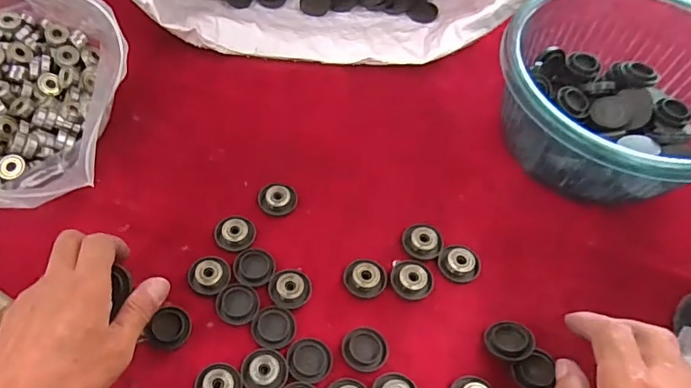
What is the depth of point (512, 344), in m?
0.366
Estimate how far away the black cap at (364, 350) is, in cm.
37.3
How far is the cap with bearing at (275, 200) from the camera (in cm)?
43.6
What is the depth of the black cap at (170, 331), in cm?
37.7
